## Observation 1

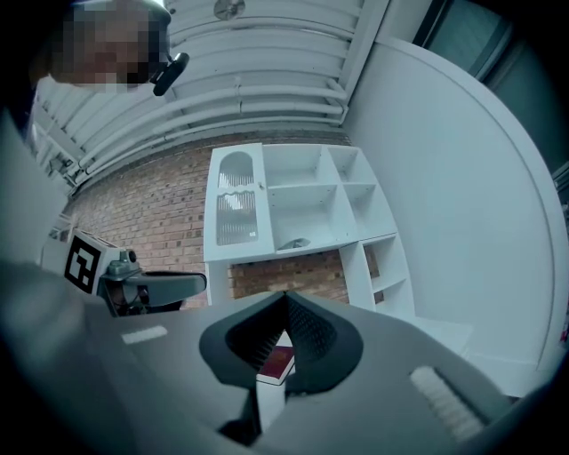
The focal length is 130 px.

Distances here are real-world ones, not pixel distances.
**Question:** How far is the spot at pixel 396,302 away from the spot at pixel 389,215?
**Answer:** approx. 52.9cm

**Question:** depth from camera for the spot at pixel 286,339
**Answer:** approx. 58.6cm

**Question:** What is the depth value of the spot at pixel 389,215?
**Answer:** approx. 67.8cm

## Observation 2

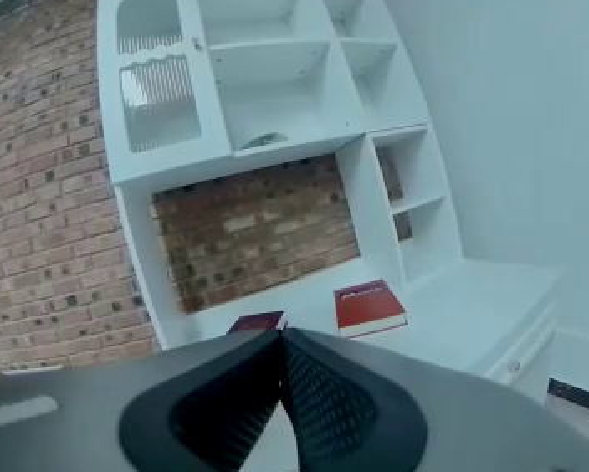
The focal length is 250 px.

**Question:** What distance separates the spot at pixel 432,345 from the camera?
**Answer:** approx. 47.8cm

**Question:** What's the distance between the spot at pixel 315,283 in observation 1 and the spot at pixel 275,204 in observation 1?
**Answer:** approx. 55.0cm

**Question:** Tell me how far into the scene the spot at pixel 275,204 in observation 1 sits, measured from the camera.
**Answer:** approx. 79.4cm

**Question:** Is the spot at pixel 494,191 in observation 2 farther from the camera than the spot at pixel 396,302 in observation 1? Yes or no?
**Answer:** yes

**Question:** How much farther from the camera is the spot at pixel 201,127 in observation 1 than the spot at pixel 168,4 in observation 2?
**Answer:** 51.1cm

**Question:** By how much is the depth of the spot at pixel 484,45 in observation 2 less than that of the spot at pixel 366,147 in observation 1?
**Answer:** 41.2cm

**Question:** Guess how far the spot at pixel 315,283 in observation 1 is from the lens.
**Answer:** approx. 80.5cm

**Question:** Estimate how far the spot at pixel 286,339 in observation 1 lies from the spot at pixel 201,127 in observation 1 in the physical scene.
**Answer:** approx. 180.9cm

